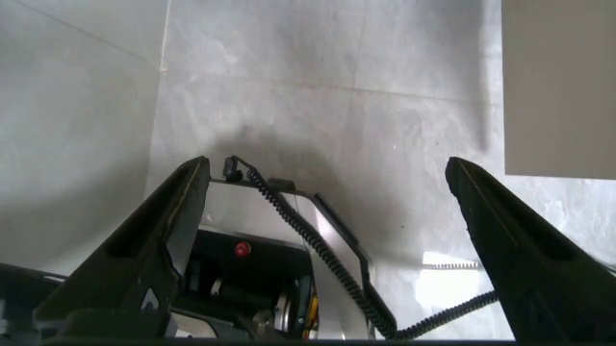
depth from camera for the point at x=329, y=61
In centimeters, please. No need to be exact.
around 78 centimeters
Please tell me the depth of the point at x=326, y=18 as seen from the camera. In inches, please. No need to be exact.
around 31 inches
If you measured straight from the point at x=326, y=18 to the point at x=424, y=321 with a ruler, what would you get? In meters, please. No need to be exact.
around 0.76 meters
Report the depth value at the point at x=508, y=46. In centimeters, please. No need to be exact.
around 52 centimeters
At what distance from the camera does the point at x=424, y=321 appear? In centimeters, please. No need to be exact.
around 72 centimeters
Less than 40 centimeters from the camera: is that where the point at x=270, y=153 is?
no
